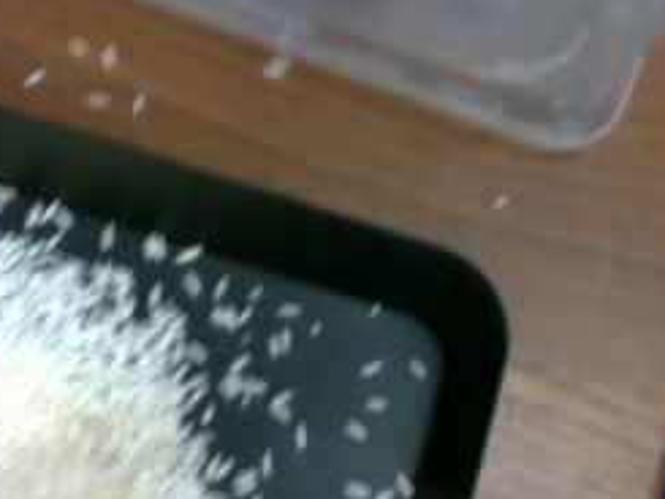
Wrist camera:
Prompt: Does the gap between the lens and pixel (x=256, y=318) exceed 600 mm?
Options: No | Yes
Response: No

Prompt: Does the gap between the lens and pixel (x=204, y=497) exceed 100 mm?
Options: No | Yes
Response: Yes

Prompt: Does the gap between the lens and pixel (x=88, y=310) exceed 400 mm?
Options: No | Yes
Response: No

